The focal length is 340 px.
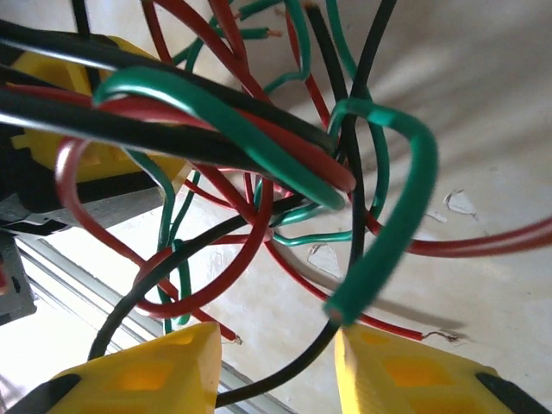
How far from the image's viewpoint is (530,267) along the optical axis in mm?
106

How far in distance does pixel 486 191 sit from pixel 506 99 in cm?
2.7

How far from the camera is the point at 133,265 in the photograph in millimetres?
219

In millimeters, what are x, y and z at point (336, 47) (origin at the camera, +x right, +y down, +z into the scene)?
(20, -53, 109)

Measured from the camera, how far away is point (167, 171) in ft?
0.363

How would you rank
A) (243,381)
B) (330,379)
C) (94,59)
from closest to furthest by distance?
(94,59), (330,379), (243,381)

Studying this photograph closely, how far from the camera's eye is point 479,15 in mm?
92

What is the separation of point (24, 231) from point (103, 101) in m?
0.080

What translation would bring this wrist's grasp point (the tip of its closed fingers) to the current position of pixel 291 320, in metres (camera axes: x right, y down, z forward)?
(0.007, 0.018, 0.071)

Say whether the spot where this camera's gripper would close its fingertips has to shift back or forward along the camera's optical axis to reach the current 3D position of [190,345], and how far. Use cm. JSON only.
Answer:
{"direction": "back", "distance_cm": 1.7}

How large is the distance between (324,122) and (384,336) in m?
0.073

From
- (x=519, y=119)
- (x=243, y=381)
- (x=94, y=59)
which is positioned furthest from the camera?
(x=243, y=381)

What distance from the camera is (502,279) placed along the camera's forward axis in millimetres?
111

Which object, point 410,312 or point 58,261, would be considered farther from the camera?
point 58,261

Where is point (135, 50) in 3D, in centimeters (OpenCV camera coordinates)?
(-4.9, -5.6, 11.7)

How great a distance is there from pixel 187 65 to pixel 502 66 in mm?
109

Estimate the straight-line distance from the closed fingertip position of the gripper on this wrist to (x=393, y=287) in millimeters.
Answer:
59

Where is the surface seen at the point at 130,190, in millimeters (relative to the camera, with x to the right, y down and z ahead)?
(-45, -6, 105)

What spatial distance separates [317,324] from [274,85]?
10.6cm

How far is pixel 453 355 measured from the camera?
7.1 centimetres

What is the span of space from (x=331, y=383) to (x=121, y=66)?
0.527 ft

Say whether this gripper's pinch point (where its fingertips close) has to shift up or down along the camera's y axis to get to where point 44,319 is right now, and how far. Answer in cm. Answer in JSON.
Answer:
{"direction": "down", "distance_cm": 7.4}

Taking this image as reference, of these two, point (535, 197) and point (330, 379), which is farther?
point (330, 379)

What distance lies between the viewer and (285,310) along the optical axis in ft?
0.541

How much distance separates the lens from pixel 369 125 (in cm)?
11.3

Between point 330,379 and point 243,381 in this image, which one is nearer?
point 330,379

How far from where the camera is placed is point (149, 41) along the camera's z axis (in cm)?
15.2
